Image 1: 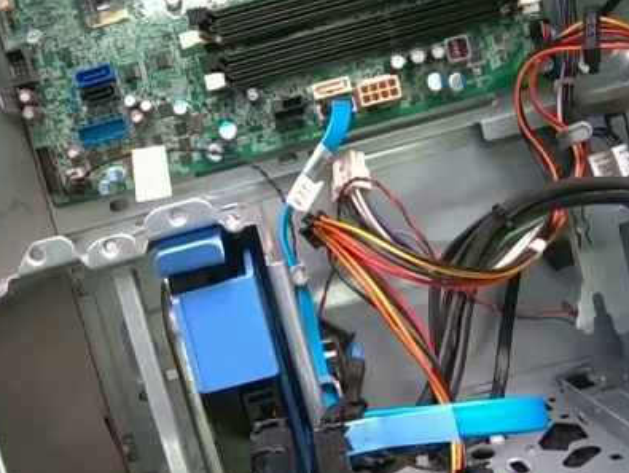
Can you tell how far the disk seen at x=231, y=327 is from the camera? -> ~161 millimetres
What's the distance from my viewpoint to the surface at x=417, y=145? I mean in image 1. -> ~318 millimetres
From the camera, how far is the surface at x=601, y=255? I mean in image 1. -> ~273 millimetres
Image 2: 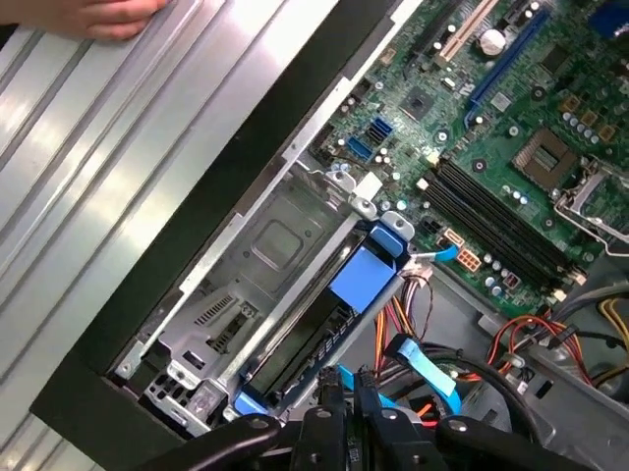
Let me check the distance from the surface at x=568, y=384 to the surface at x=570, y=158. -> ~183 millimetres
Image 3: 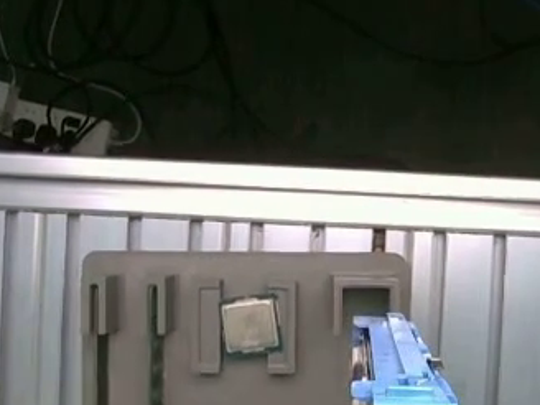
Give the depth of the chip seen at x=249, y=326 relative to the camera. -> ~402 millimetres
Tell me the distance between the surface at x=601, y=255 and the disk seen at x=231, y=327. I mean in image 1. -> ~181 millimetres
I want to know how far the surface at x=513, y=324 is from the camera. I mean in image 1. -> ~329 millimetres
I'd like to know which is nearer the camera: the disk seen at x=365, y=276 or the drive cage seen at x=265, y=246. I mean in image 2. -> The disk
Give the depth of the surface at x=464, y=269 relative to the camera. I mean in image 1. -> ~252 millimetres
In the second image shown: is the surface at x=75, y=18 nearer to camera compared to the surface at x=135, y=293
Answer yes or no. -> No
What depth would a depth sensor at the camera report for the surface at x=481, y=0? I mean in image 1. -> ~297 millimetres
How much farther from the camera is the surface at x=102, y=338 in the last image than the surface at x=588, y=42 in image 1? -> 150 millimetres
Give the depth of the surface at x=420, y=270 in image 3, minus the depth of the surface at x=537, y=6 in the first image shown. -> 109 millimetres
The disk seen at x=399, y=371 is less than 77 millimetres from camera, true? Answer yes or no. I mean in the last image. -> No
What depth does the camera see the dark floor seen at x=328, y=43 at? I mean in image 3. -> ~1228 millimetres
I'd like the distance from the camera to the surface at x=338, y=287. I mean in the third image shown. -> ~388 millimetres
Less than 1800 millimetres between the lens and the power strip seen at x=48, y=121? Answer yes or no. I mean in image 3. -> Yes
